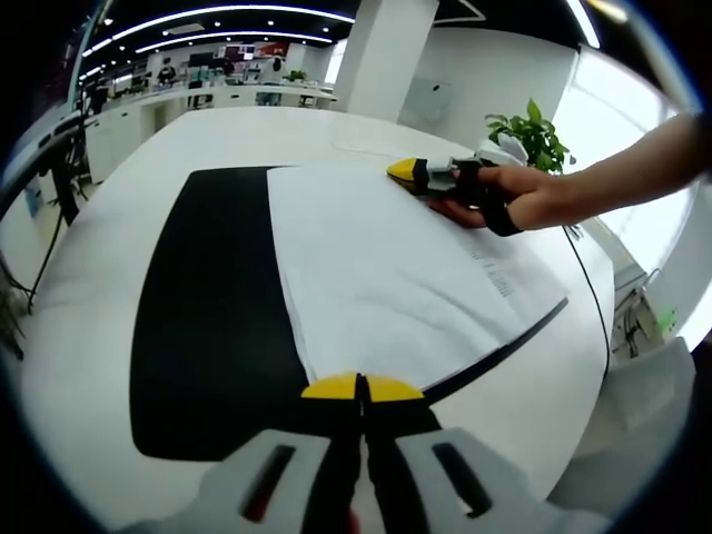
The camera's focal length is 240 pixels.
(1) Can you tell how far the green plant located at (528, 124) is from the camera? (Unit: cm)
Solution: Approximately 57.9 cm.
(2) How far is it from the point at (305, 387) over to the green plant located at (528, 124)? (Unit: cm)
Solution: Approximately 101.3 cm.
(3) Pick the farther one: the point at (412, 315) or the point at (184, 209).
Solution: The point at (184, 209).
(4) From where the camera sits, does the point at (307, 211) lie nearer than the point at (363, 168)?
Solution: Yes.
(5) please estimate depth for the point at (305, 387)
(Unit: cm)
Solution: Approximately 11.2 cm.
